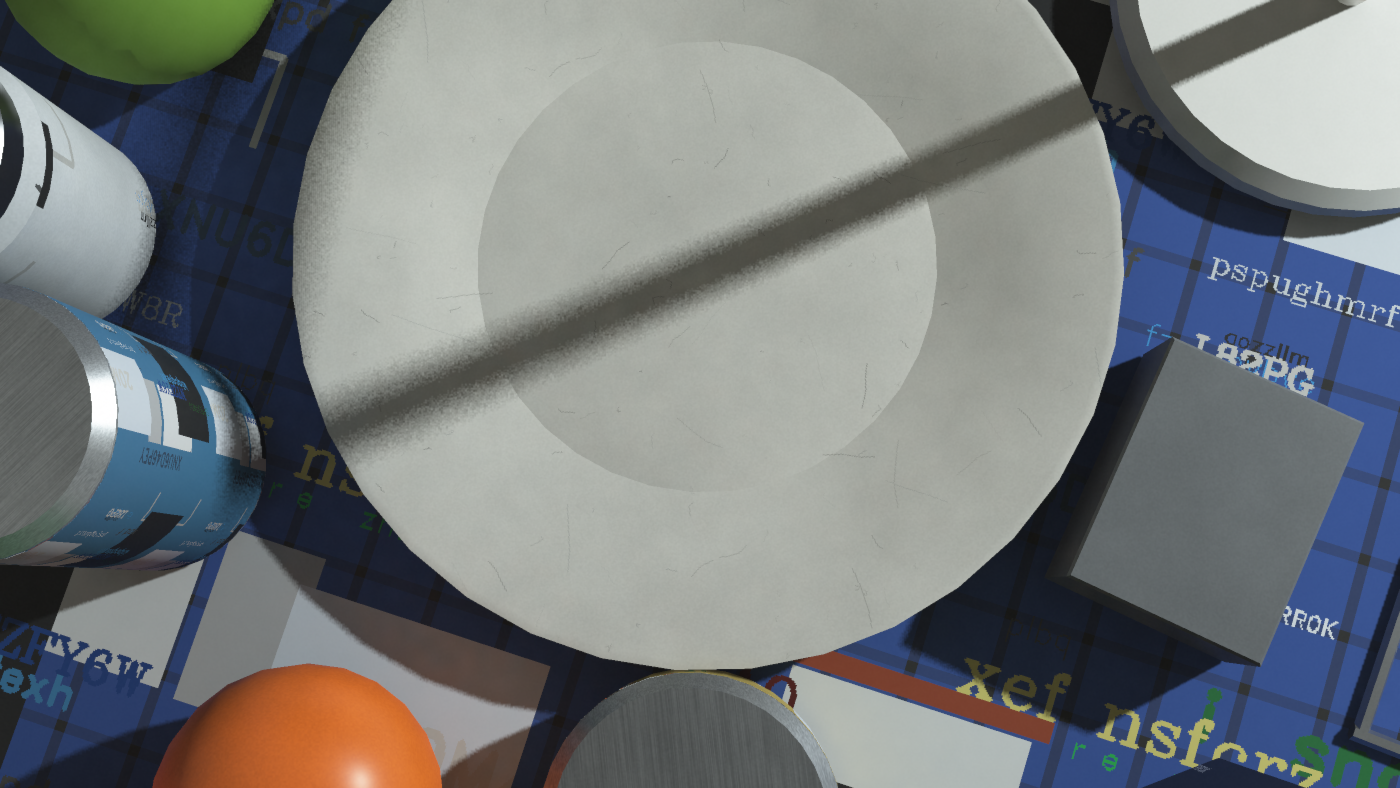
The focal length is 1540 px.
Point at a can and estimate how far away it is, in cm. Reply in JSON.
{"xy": [116, 445], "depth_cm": 36.0}
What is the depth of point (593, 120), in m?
0.483
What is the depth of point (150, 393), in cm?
38.3
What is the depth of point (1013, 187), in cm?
46.8
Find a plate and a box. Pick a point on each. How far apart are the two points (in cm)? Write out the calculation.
Plate: at (707, 306), depth ≈ 47.4 cm
Box: at (1205, 502), depth ≈ 43.3 cm
Gap across the image ≈ 15.1 cm
Depth gap = 47.4 − 43.3 = 4.1 cm
Straight-line distance = √(gap across the image² + depth gap²) = √(15.1² + 4.1²) = 15.6 cm
